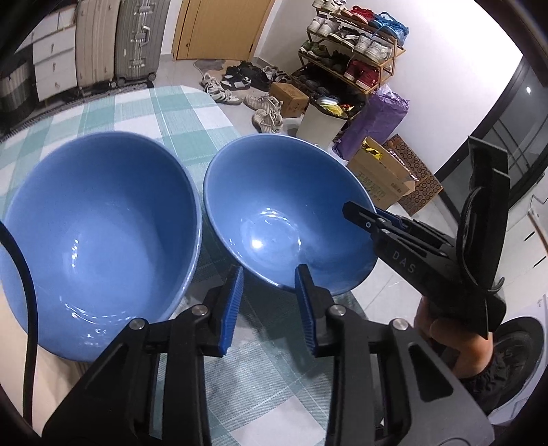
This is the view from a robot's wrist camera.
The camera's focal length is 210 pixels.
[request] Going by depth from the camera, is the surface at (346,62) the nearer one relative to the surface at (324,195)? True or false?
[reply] false
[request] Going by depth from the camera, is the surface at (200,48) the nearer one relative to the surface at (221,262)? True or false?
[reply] false
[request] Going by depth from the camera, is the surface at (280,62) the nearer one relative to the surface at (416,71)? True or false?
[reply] false
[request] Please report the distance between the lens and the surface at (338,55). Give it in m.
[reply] From the lens, the surface at (338,55) is about 1.46m away.
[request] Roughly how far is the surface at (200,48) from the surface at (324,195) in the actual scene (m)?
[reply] As the crow flies, the surface at (200,48) to the surface at (324,195) is 2.96m.
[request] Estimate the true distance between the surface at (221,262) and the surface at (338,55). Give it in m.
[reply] The surface at (221,262) and the surface at (338,55) sit about 2.10m from each other.
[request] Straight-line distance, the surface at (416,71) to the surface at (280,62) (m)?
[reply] The Euclidean distance from the surface at (416,71) to the surface at (280,62) measures 1.83m.
